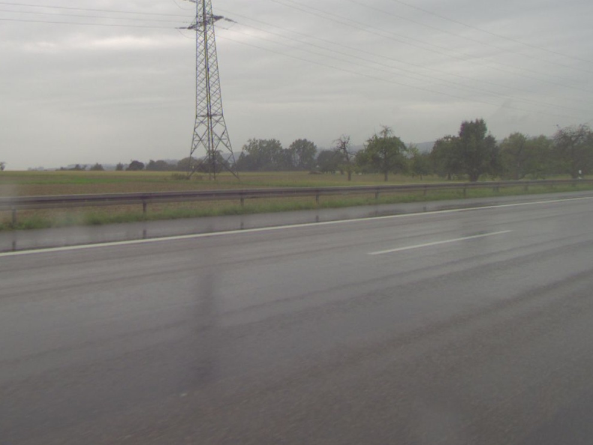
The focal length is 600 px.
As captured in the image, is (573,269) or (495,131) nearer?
(573,269)

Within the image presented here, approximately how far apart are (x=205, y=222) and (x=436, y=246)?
6358 millimetres

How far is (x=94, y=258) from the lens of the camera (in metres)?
9.02

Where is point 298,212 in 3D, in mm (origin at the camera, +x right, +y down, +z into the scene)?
(14, -314, 18785)

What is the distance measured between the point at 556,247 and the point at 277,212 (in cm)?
895

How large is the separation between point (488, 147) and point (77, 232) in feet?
221

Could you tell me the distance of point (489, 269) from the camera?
909 cm

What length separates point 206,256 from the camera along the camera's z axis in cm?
945

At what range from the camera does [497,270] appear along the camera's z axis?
29.6 ft

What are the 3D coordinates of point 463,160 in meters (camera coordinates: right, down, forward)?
(18.99, -7.18, 74.39)

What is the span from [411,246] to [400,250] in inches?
40.5

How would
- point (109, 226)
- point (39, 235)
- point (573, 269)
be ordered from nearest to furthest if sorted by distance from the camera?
1. point (573, 269)
2. point (39, 235)
3. point (109, 226)

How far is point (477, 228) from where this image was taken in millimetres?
14975

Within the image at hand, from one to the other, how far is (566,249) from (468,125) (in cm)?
6585

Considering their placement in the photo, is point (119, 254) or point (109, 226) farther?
point (109, 226)

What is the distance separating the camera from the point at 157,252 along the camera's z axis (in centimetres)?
966

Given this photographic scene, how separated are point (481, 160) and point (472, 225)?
61.2 m

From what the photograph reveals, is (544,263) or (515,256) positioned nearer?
(544,263)

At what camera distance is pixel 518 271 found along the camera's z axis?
890cm

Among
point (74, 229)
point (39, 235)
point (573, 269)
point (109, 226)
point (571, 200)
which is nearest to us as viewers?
point (573, 269)

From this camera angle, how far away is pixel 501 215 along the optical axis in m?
19.3

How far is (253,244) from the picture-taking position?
10925 millimetres

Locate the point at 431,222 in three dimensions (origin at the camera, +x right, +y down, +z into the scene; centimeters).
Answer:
(325, -3, 1589)
